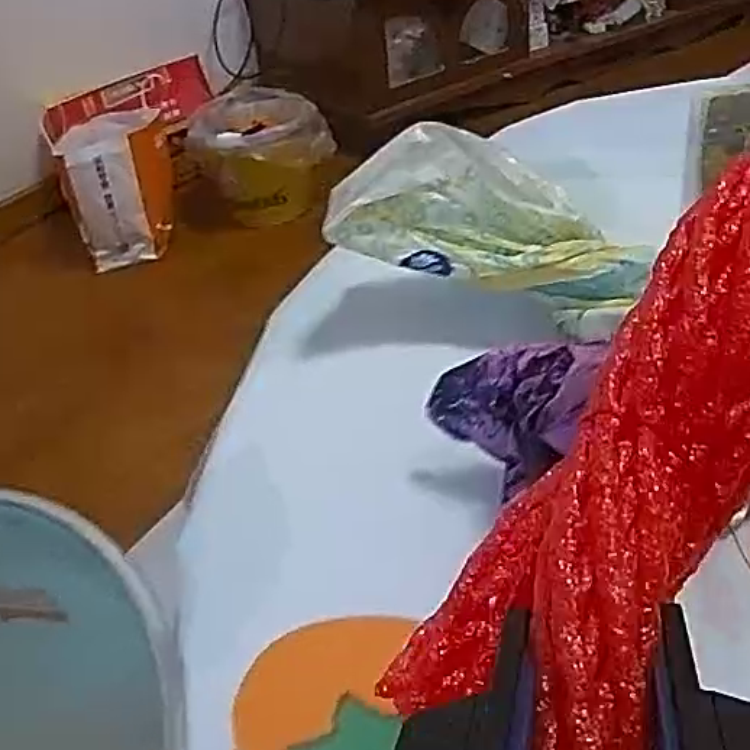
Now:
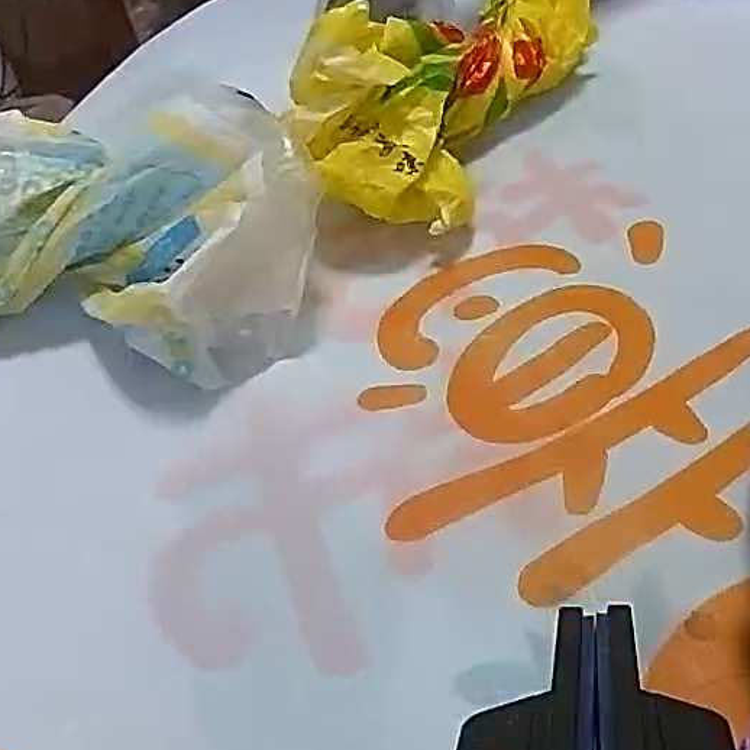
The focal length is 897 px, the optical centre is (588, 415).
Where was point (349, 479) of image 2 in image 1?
hidden
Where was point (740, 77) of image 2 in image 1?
out of view
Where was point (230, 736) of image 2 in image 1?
hidden
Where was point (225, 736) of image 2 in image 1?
hidden
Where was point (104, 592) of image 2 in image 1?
hidden
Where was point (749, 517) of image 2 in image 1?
out of view
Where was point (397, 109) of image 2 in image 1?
out of view
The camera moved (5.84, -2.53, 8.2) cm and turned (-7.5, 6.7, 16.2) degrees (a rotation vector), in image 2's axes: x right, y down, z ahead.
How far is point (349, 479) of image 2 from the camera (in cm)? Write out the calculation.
Same point in image 1: hidden, so can't triangulate
Depth by eye ~ 16.2 cm
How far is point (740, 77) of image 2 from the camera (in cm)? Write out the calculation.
Same point in image 1: out of view, so can't triangulate
Depth by eye ~ 24.0 cm
